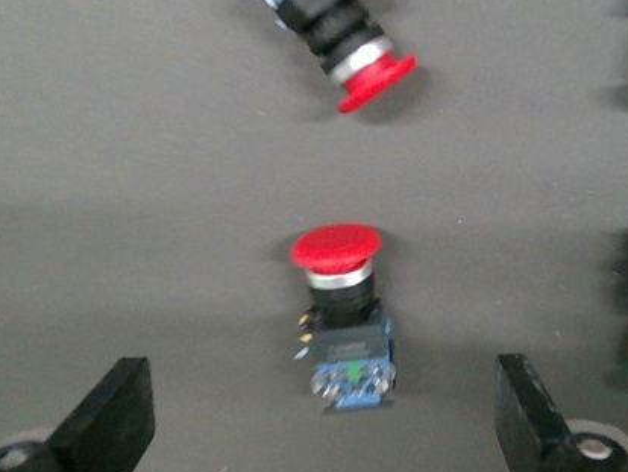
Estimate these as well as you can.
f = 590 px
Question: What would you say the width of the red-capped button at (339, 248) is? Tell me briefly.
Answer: Around 3.8 cm, I'd say.

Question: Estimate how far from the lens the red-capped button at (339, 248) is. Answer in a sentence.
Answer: I'd estimate 25.0 cm.

